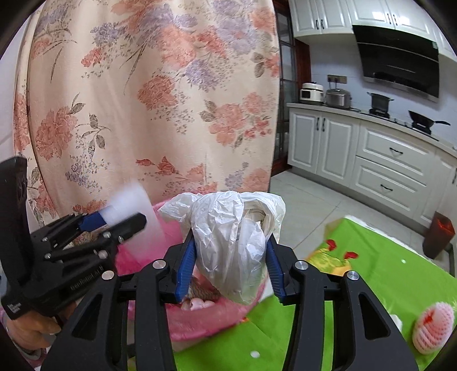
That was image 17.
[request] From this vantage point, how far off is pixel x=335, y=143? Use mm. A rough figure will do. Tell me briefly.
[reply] Close to 1346 mm.
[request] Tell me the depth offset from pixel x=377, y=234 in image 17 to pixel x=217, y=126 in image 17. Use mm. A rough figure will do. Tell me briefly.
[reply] Around 138 mm deeper.
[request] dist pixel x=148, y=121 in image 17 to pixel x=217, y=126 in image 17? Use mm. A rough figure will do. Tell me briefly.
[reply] Roughly 168 mm in a straight line.
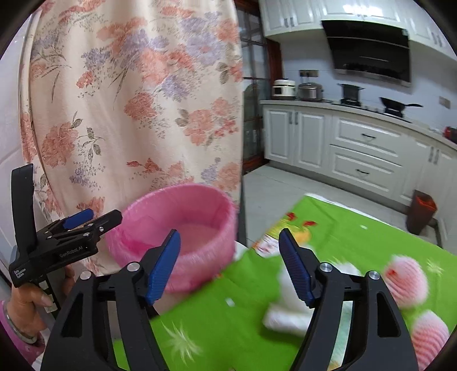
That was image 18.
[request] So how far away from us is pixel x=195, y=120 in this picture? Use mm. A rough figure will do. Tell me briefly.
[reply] Estimated at 485 mm.
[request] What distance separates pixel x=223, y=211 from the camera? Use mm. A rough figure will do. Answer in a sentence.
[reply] That's 357 mm.
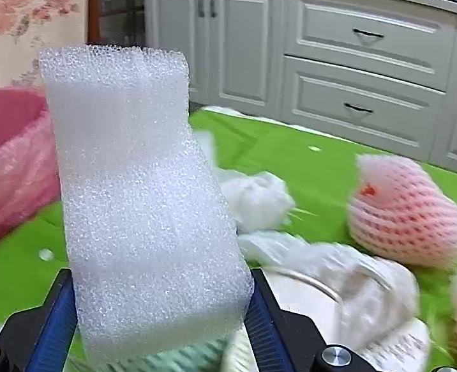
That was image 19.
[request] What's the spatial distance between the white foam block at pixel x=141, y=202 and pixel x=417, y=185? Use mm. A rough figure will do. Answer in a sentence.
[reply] I get 226 mm.
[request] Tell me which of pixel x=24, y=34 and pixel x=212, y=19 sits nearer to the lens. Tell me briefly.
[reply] pixel x=24, y=34
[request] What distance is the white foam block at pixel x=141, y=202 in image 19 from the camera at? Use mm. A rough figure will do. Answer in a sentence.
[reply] That's 118 mm.
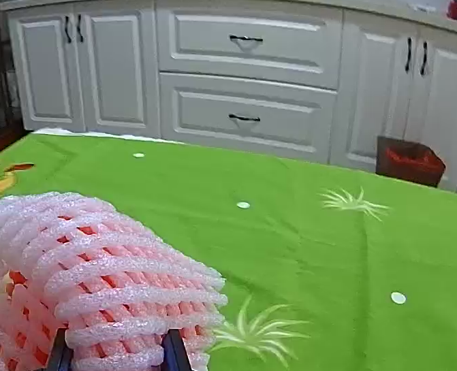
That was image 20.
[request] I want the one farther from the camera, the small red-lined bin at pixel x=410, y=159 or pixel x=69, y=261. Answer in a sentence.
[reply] The small red-lined bin at pixel x=410, y=159 is farther.
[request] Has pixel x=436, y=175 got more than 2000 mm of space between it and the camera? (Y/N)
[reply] N
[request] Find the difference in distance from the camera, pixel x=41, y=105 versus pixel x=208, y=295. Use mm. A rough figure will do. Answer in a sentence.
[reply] It's 1777 mm deeper.
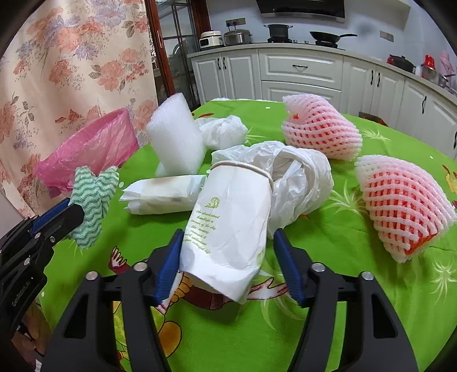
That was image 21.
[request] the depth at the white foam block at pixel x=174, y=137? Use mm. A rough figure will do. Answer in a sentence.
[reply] The camera is 166 mm from the white foam block at pixel x=174, y=137.
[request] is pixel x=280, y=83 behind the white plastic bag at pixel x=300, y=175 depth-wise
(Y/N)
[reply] Y
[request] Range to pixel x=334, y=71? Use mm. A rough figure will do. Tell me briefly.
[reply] Roughly 995 mm.
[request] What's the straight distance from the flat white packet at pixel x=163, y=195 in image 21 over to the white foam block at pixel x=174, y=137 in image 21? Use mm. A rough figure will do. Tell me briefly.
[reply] Somewhere around 58 mm.
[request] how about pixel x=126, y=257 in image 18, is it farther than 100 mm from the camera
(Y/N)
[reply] Y
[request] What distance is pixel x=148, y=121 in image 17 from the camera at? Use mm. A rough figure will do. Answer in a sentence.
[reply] It's about 304 mm away.
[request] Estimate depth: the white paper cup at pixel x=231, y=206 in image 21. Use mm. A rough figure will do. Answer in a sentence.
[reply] It's 112 mm away.
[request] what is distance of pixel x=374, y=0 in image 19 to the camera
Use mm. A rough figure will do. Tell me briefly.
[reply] 1389 mm from the camera.
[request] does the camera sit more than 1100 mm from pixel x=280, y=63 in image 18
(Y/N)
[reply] Y
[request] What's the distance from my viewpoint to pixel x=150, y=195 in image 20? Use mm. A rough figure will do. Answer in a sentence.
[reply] It's 381 mm away.
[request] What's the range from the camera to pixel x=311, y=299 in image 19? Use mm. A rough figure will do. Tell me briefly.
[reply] Depth: 197 mm.
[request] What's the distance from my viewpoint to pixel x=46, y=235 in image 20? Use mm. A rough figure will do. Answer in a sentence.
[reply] It's roughly 106 mm from the lens.
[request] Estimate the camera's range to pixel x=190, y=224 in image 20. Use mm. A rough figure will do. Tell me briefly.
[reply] Roughly 341 mm from the viewpoint.
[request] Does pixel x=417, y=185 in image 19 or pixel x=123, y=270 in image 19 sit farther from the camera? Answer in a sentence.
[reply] It's pixel x=417, y=185 in image 19.
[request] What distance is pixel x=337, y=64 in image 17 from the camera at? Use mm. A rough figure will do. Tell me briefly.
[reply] About 1352 mm from the camera.
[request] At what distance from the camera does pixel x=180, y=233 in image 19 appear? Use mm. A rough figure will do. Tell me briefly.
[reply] Roughly 114 mm.
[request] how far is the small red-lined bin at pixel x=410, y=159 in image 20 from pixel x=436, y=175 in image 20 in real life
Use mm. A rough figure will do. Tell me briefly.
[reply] Approximately 120 mm.
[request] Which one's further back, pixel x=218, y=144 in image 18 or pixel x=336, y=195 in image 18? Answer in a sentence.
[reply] It would be pixel x=336, y=195 in image 18.
